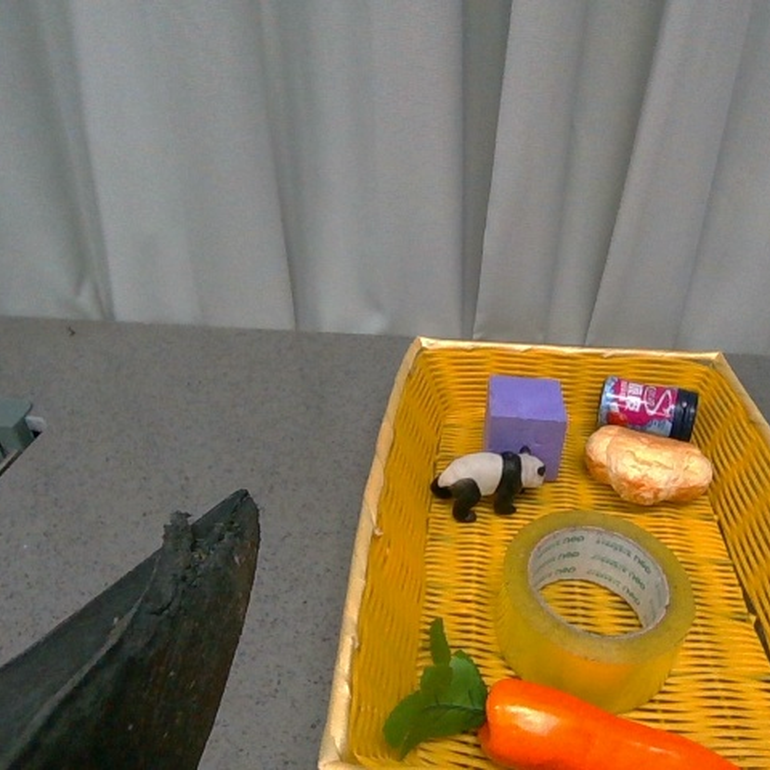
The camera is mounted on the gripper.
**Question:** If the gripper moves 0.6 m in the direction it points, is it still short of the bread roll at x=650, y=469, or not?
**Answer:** no

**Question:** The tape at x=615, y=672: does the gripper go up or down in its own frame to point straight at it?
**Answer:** down

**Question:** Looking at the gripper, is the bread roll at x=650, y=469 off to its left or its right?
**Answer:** right

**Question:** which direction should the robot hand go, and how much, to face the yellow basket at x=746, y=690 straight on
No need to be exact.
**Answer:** 0.16 m right, 0.27 m down

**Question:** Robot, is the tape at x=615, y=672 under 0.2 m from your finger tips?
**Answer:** no

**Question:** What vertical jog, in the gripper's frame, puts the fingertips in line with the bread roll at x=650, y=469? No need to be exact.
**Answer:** 0.21 m down

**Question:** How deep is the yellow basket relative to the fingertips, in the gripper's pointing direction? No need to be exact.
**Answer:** 0.16 m

